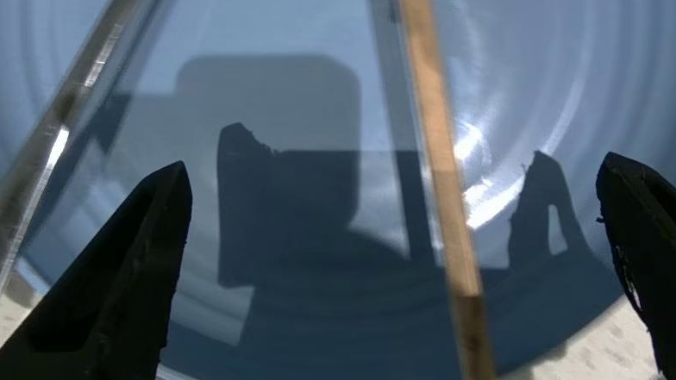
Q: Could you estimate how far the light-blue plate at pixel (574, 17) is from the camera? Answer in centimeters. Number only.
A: 15.4
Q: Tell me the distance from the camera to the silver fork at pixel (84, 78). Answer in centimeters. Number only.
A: 16.6
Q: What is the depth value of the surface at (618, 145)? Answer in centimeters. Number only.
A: 14.6
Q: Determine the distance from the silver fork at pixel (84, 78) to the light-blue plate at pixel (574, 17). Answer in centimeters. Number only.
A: 14.0
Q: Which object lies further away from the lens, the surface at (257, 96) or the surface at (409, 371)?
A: surface at (257, 96)
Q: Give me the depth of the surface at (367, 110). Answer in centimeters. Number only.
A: 16.2
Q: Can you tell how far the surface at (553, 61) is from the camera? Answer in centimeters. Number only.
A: 15.4
